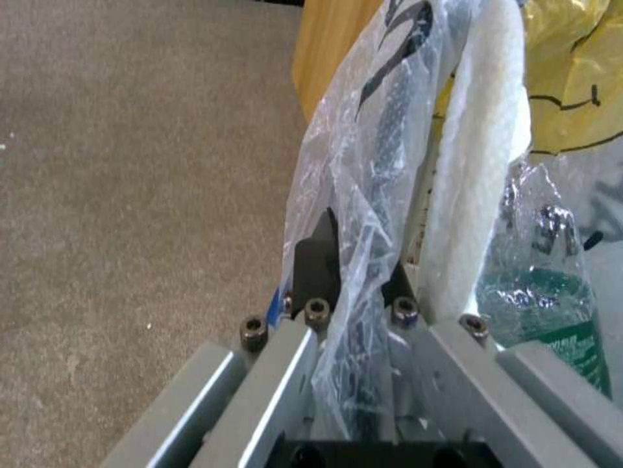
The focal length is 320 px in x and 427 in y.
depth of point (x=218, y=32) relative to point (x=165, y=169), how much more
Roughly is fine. 0.21 m
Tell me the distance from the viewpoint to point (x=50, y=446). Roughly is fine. 0.31 m
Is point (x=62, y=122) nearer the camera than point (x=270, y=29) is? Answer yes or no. yes
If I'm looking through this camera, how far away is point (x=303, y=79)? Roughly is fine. 0.67 m
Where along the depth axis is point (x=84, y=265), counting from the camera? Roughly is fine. 0.39 m
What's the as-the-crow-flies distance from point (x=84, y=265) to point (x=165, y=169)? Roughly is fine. 0.16 m
